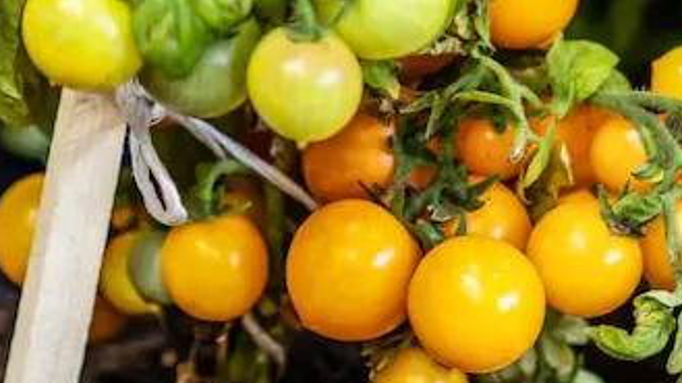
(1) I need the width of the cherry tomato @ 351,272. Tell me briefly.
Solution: Best guess: 28 mm.
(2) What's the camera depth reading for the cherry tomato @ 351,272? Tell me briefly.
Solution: The depth is 767 mm.
